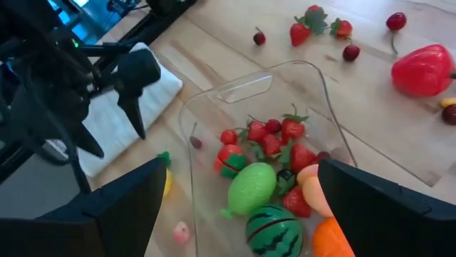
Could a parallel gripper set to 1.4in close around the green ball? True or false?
False
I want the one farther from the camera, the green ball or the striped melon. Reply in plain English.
Measured from the camera, the farther of the green ball and the striped melon is the green ball.
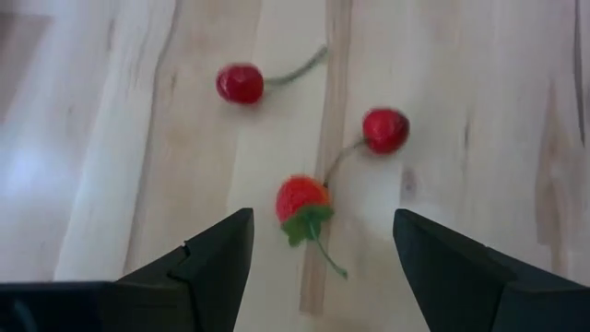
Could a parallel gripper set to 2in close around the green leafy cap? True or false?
True
